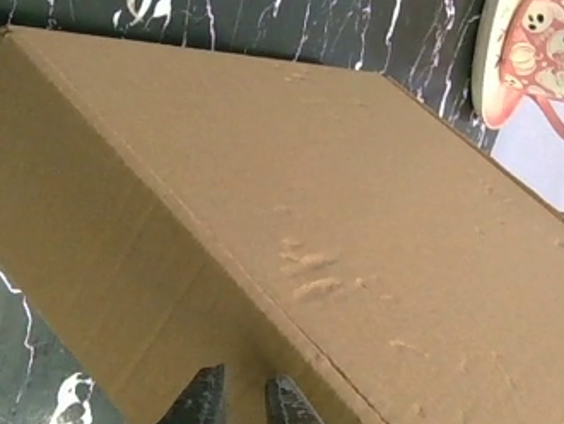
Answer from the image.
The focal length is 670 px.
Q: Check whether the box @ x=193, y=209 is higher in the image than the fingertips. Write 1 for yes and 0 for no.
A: 1
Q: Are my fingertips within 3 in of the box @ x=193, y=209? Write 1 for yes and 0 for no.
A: 1
